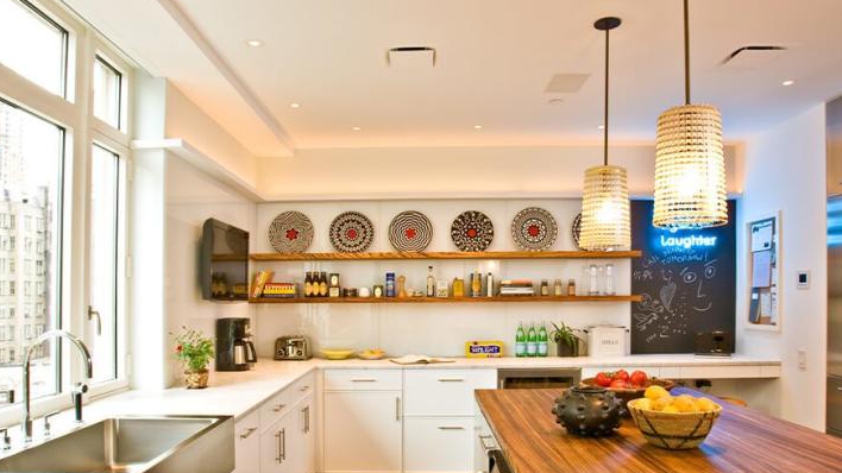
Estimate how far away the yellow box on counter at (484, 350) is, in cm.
475.0
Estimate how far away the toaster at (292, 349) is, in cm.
460.9
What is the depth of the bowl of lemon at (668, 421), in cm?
182.6
